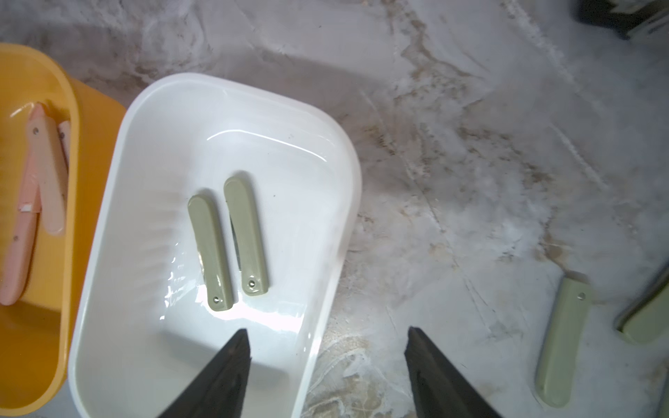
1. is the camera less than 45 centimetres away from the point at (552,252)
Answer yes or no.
Yes.
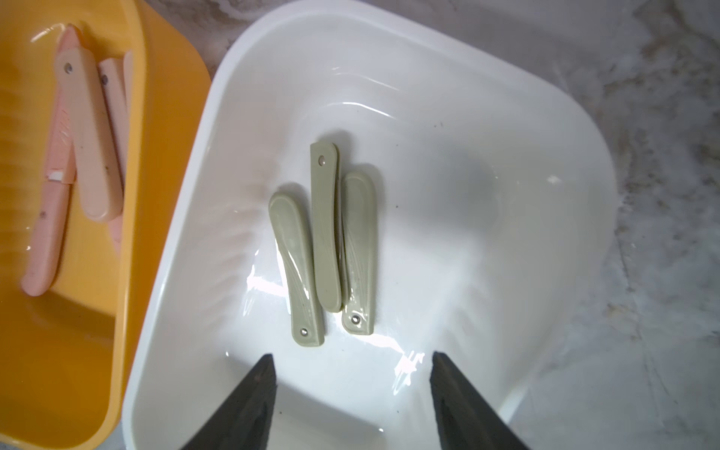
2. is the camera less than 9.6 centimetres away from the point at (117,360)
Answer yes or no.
No.
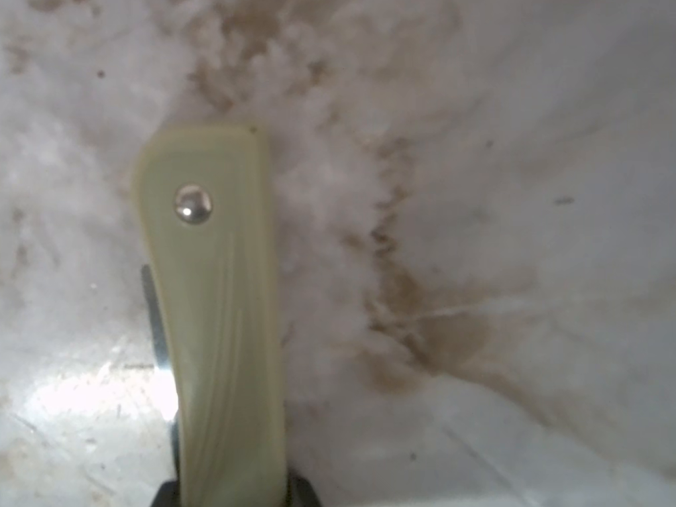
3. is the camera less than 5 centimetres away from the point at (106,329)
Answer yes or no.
No.
